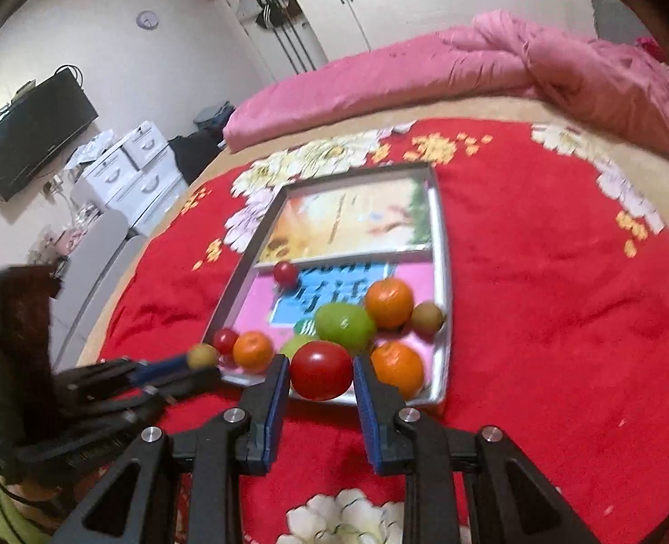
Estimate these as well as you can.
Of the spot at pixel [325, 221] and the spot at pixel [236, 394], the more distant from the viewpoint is the spot at pixel [325, 221].
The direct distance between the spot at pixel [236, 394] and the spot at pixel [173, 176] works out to one thousand five hundred seventy-nine millimetres.
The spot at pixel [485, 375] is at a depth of one hundred seventy millimetres.
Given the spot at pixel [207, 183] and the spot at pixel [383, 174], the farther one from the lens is the spot at pixel [207, 183].
